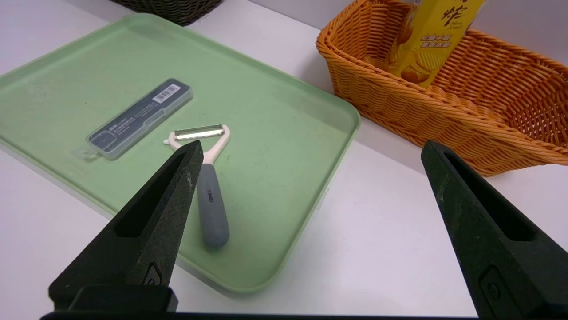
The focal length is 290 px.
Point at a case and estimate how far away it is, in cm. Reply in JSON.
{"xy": [142, 118], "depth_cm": 31.0}
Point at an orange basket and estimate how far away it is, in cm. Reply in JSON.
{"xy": [400, 106], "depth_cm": 32.5}
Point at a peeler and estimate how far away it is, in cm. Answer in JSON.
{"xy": [211, 195], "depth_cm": 25.8}
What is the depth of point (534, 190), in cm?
34.4
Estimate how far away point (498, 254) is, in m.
0.07
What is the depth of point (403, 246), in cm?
28.0
